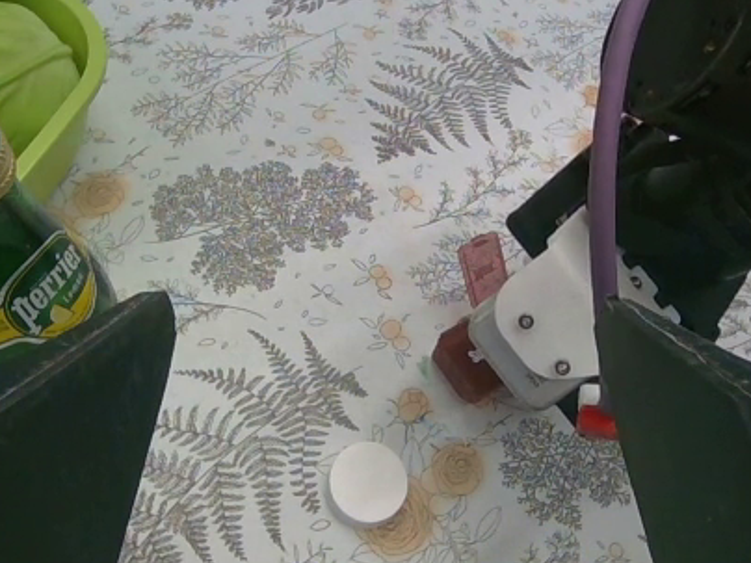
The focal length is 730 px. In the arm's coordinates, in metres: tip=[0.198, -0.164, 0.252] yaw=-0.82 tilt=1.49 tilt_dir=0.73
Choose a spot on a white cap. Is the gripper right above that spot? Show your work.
White cap: pixel (367, 478)
Spot straight below the gripper: (273, 545)
Offset right in the picture ~ 0.041 m
Offset up in the picture ~ 0.030 m
Picture right, in the arm's axes = (cos(yaw), sin(yaw)) = (cos(-0.82), sin(-0.82)) = (0.682, -0.731)
Picture up, in the arm's axes = (-sin(yaw), cos(yaw)) = (0.731, 0.682)
Move = offset right * picture right + offset up * picture up = 0.041 * (0.682, -0.731) + 0.030 * (0.731, 0.682) = (0.050, -0.010) m
New position = tip + move = (0.198, -0.164) + (0.050, -0.010) = (0.248, -0.174) m
Length of the move = sqrt(0.050**2 + (-0.010)**2) = 0.051 m
Lined up (within 0.02 m)? 0.051 >= 0.02, so no
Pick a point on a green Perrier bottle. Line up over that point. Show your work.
Green Perrier bottle: pixel (17, 283)
Spot straight below the gripper: (273, 545)
Offset right in the picture ~ -0.103 m
Offset up in the picture ~ 0.052 m
Picture right, in the arm's axes = (cos(yaw), sin(yaw)) = (cos(-0.82), sin(-0.82)) = (0.682, -0.731)
Picture up, in the arm's axes = (-sin(yaw), cos(yaw)) = (0.731, 0.682)
Move = offset right * picture right + offset up * picture up = -0.103 * (0.682, -0.731) + 0.052 * (0.731, 0.682) = (-0.032, 0.111) m
New position = tip + move = (0.198, -0.164) + (-0.032, 0.111) = (0.166, -0.053) m
Length of the move = sqrt((-0.032)**2 + 0.111**2) = 0.116 m
Lined up before the move (within 0.02 m)? 0.116 >= 0.02, so no
